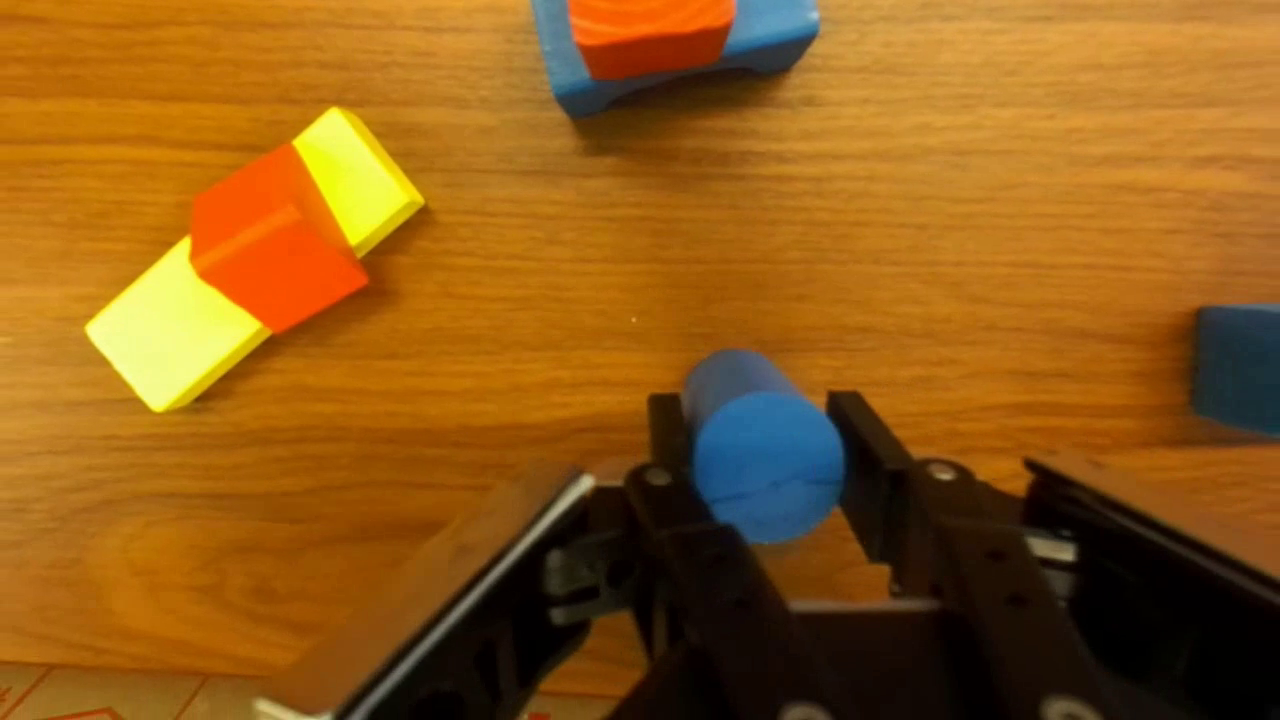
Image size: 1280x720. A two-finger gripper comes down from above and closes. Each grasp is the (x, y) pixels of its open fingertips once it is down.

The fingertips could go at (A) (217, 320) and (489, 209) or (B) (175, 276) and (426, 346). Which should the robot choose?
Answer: A

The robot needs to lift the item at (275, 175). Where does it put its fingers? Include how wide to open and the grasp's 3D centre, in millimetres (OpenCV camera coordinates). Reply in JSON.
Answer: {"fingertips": [[223, 155], [393, 302]], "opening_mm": 58, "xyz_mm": [-89, -36, 197]}

